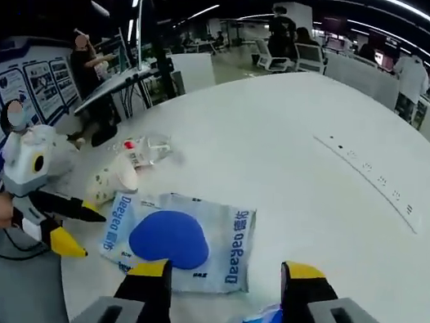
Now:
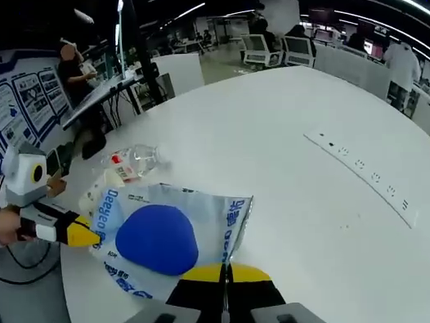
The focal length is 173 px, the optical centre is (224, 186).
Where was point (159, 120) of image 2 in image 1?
[170, 115]
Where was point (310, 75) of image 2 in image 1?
[320, 82]
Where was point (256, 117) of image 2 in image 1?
[268, 117]
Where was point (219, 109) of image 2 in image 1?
[232, 108]
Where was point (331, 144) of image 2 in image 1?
[340, 146]
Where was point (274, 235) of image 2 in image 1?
[283, 229]
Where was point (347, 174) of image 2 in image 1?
[353, 176]
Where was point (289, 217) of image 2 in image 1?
[298, 212]
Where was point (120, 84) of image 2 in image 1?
[136, 75]
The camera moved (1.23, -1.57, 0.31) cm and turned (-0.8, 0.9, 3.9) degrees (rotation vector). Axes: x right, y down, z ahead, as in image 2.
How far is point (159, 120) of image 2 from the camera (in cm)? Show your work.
Match in image 1: (170, 115)
Lens distortion: too large to triangulate
Depth ≈ 44.5 cm
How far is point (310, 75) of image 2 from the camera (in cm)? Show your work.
Match in image 1: (320, 82)
Lens distortion: too large to triangulate
Depth ≈ 59.2 cm
